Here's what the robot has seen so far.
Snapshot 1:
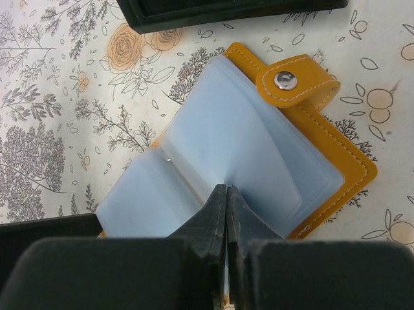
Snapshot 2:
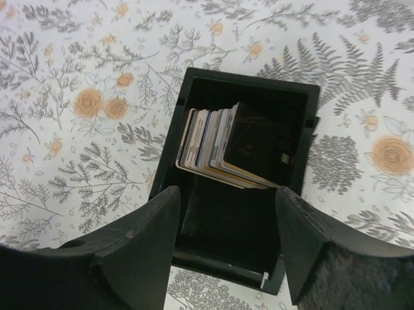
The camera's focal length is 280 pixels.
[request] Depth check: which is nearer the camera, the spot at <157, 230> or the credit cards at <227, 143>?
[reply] the spot at <157, 230>
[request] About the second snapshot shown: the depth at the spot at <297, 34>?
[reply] around 32.5 centimeters
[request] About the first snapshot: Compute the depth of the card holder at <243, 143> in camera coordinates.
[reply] around 14.1 centimeters
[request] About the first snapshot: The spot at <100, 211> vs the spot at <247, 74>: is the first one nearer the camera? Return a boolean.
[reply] false
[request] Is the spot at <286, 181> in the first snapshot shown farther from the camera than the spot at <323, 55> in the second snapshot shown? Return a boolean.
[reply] false
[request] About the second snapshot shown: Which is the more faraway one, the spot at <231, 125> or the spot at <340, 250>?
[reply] the spot at <231, 125>
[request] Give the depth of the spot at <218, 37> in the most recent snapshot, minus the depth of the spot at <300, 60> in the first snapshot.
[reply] 21.6 centimeters
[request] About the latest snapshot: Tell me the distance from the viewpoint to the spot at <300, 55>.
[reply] around 31.8 centimeters
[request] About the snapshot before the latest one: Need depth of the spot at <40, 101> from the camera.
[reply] around 27.1 centimeters
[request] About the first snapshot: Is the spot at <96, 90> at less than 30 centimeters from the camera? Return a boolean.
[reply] true
